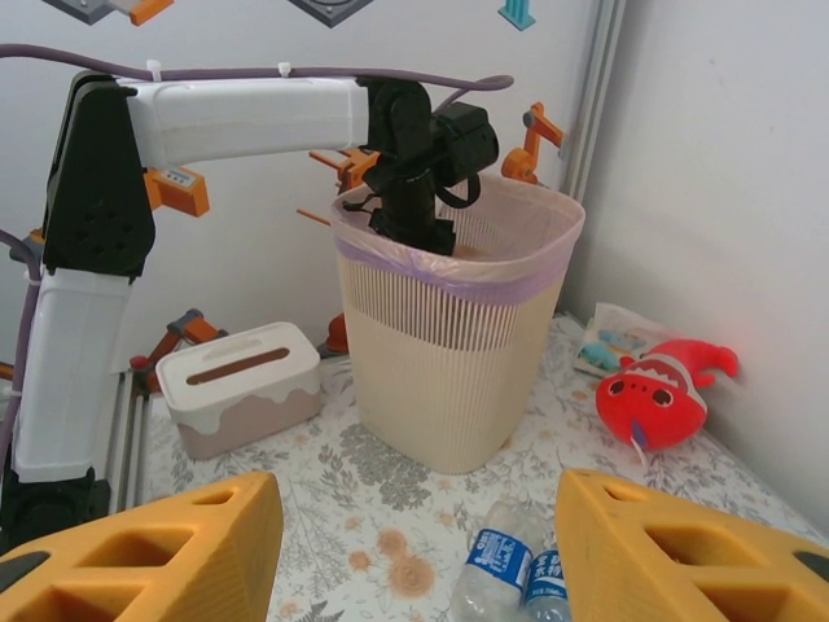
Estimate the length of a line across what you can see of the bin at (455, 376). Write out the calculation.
Physical span ≈ 24.0 cm
Opposite edges: (341, 283), (544, 346)
Span in pixels = √((544 - 341)² + (346 - 283)²) = 213 px
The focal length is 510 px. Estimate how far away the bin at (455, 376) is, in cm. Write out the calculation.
Distance from the camera = focal length × physical span / span in pixels = 510 × 24.0 / 213 = 57.5 cm
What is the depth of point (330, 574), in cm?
51.2
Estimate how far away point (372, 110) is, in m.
0.419
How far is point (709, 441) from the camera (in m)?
0.686
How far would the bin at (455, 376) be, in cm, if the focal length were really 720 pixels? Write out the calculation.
Distance from the camera = focal length × physical span / span in pixels = 720 × 24.0 / 213 = 81.1 cm
